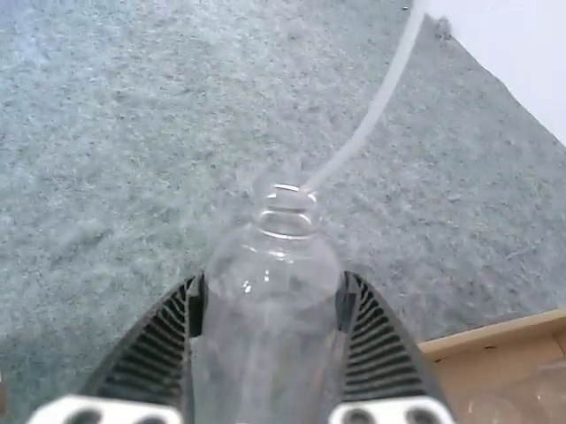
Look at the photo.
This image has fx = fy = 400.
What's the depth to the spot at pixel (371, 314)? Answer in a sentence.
The spot at pixel (371, 314) has a depth from the camera of 107 millimetres.
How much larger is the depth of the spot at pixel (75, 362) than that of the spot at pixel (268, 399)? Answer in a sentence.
The difference in camera distance, the spot at pixel (75, 362) minus the spot at pixel (268, 399), is 83 millimetres.
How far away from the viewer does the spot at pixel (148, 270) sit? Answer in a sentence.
The camera sees the spot at pixel (148, 270) at a depth of 245 millimetres.
